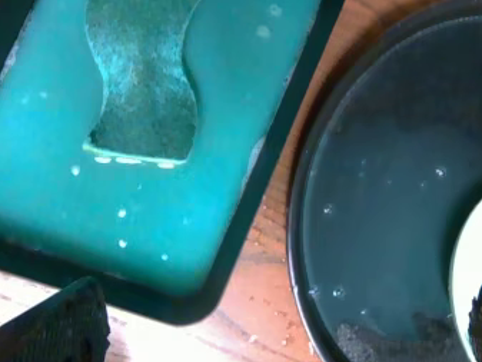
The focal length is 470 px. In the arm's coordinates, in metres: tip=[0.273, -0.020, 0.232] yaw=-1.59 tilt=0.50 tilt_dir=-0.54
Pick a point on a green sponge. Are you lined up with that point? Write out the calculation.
Green sponge: pixel (140, 5)
Going straight down, the gripper lands at: (198, 181)
Offset right in the image ≈ -0.037 m
Offset up in the image ≈ 0.112 m
Image right, in the arm's axes = (cos(yaw), sin(yaw)) = (cos(-1.59), sin(-1.59)) = (-0.019, -1.000)
Image up, in the arm's axes = (-sin(yaw), cos(yaw)) = (1.000, -0.019)
Move = offset right × image right + offset up × image up = -0.037 × (-0.019, -1.000) + 0.112 × (1.000, -0.019) = (0.113, 0.035) m
Goal = tip + move = (0.273, -0.020) + (0.113, 0.035) = (0.386, 0.015) m
Distance to move = √(0.113² + 0.035²) = 0.118 m
Lined up (within 0.02 m)? 0.118 ≥ 0.02, so no
